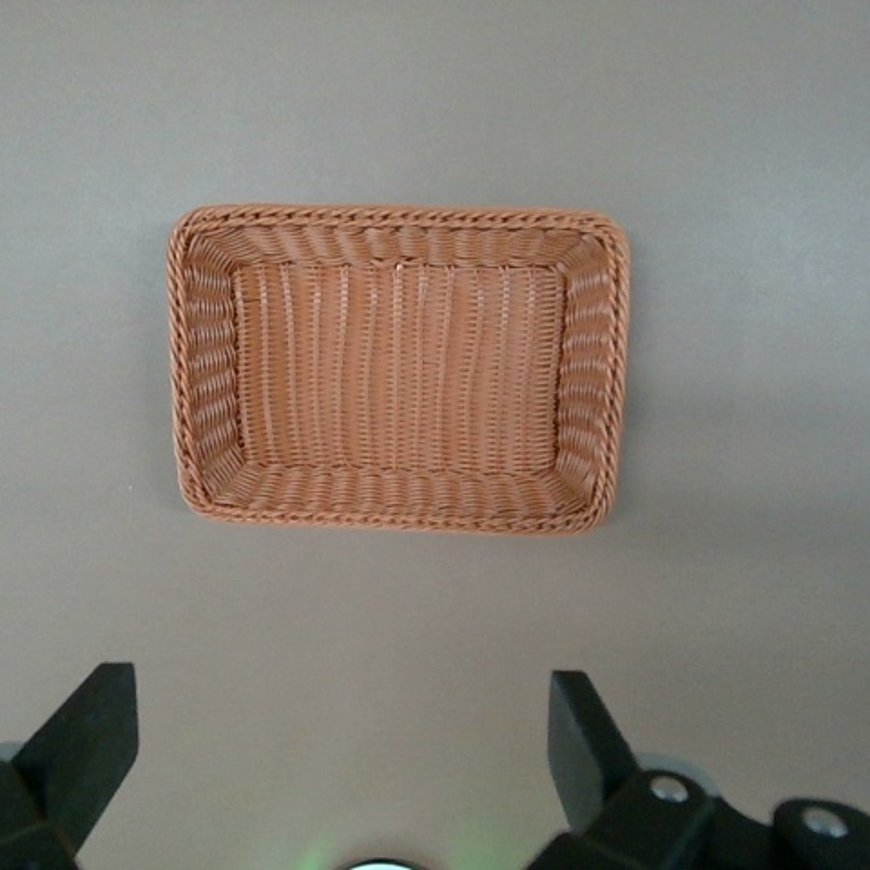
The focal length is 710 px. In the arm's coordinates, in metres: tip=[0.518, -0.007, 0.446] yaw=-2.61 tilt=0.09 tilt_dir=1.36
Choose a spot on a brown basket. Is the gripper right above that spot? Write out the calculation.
Brown basket: at (401, 214)
Where the gripper would land: (407, 436)
Error right in the image ≈ 0.001 m
Error up in the image ≈ 0.173 m
Image right, in the arm's axes = (cos(yaw), sin(yaw)) = (cos(-2.61), sin(-2.61)) = (-0.862, -0.507)
Image up, in the arm's axes = (-sin(yaw), cos(yaw)) = (0.507, -0.862)
Move = error right * image right + error up * image up = 0.001 * (-0.862, -0.507) + 0.173 * (0.507, -0.862) = (0.087, -0.150) m
New position = tip + move = (0.518, -0.007) + (0.087, -0.150) = (0.605, -0.157) m
Distance to move = sqrt(0.087^2 + (-0.150)^2) = 0.173 m
Lined up (within 0.02 m)? 0.173 >= 0.02, so no
